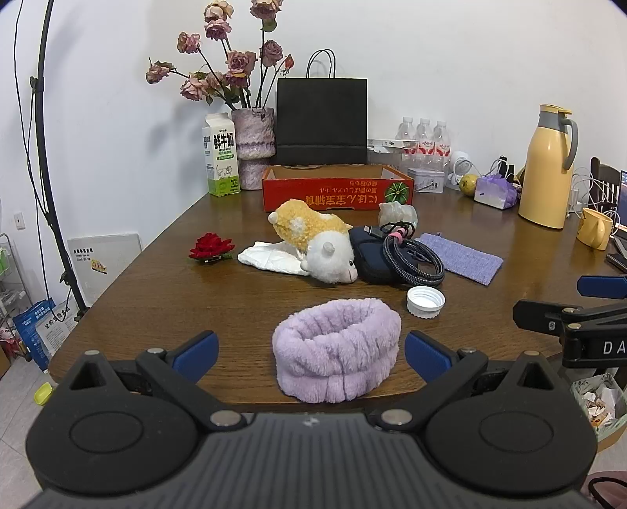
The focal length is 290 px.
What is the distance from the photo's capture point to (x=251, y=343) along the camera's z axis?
10.03 inches

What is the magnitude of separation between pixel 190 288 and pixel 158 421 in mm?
312

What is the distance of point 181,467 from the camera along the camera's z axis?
4.1 cm

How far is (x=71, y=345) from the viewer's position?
229 millimetres

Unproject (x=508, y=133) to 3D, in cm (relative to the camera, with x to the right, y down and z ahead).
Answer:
(74.9, -48.7, 85.7)

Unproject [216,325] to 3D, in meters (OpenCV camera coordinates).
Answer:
(-0.095, 0.065, 0.278)

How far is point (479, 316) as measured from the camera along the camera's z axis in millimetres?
278

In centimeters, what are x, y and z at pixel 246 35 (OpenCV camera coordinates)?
(-20.9, -71.7, 70.8)

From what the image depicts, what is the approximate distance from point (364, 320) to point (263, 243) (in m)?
0.27

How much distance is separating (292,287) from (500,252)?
0.36 metres

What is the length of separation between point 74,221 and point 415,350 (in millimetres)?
1355

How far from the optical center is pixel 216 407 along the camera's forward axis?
0.06m

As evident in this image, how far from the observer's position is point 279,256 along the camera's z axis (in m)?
0.39

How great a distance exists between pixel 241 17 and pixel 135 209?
2.563ft

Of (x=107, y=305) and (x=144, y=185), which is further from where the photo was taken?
(x=144, y=185)

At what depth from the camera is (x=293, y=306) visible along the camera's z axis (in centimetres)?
30.6

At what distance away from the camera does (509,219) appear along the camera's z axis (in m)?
0.61

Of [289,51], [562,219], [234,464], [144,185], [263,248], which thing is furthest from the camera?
[144,185]

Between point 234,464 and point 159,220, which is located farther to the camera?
point 159,220

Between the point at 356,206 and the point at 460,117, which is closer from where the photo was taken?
the point at 356,206

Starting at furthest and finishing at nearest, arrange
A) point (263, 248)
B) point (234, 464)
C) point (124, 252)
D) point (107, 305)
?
point (124, 252) → point (263, 248) → point (107, 305) → point (234, 464)

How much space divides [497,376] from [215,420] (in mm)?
86

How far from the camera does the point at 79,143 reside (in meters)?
0.80
